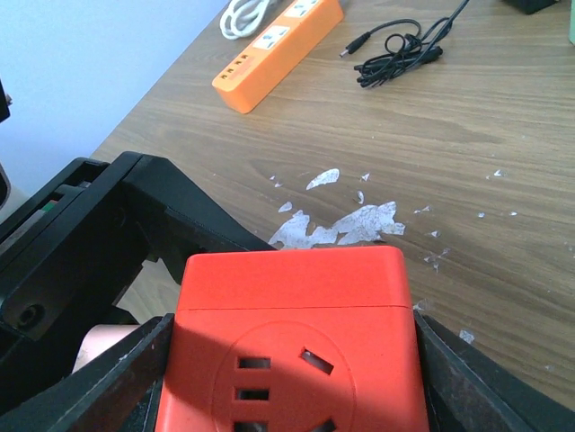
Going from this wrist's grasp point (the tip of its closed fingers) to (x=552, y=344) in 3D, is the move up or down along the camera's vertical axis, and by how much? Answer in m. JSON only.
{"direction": "down", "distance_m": 0.020}

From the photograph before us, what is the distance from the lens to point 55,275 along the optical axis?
4.19 inches

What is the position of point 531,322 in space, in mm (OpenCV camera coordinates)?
(107, 47, 154)

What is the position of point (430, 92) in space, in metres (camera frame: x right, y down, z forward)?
(0.105, -0.092, 0.258)

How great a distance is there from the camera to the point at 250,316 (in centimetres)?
8.6

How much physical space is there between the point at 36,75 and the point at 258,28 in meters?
0.320

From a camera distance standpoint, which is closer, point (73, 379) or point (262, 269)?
point (73, 379)

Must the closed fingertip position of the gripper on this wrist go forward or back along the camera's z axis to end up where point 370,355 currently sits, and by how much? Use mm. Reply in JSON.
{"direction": "back", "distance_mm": 20}

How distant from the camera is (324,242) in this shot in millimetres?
231

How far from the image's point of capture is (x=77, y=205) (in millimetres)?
114

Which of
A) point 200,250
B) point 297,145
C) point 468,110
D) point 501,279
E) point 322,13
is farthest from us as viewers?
point 322,13

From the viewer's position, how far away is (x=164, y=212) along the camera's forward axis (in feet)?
0.386

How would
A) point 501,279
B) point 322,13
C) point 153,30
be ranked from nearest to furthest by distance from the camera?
point 501,279
point 322,13
point 153,30

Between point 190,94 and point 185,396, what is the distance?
0.451 m

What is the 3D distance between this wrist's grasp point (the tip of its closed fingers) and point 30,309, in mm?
76

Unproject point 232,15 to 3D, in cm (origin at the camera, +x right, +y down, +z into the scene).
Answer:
(-7.3, -26.0, 45.1)

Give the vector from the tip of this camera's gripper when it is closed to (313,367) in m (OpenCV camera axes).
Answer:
(0.005, 0.000, -0.018)

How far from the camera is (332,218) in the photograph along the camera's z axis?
0.239 m

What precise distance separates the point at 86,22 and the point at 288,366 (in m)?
0.618

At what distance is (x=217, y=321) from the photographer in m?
0.086

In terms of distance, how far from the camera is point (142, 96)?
1.951 feet

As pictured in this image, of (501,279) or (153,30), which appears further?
(153,30)

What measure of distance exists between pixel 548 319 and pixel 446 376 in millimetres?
112

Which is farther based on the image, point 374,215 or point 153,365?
point 374,215

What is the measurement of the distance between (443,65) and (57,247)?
0.915 ft

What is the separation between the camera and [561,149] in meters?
0.189

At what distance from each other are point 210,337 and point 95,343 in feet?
0.214
